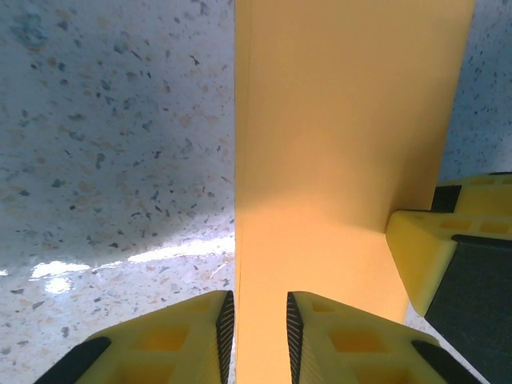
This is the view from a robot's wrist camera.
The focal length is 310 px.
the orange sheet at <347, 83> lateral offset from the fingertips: 0.03 m to the right.
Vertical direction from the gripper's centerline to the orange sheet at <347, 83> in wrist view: Up.
